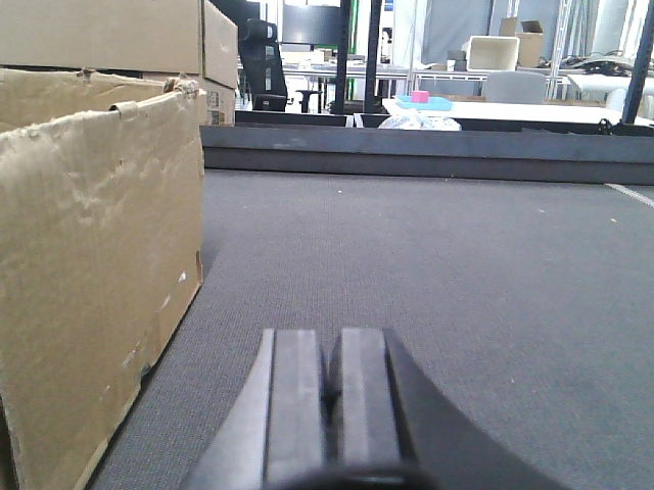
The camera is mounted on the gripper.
Q: Is it the surface at (225, 48) or the bench @ (460, 265) that's farther from the camera?
A) the surface at (225, 48)
B) the bench @ (460, 265)
A: A
Q: What distance is the surface at (588, 289) from the camera at?
A) 0.14 meters
B) 0.52 meters
C) 0.27 meters
A: B
Q: Estimate how far from the lens the surface at (405, 458) is.
A) 0.07 meters
B) 0.15 meters
C) 0.31 meters
D) 0.64 meters
A: A
Q: How big is the depth gap between the surface at (186, 40) and the surface at (598, 242)?
A) 0.06 meters
B) 0.25 meters
C) 0.52 meters
D) 0.12 meters
A: B
Q: Looking at this photo, what's the depth of the surface at (42, 247)?
A) 1.42 meters
B) 0.40 meters
C) 0.21 meters
D) 0.76 meters
A: C
Q: Is the surface at (138, 424) in excess of 0.2 meters from the lens?
A) Yes
B) No
A: A
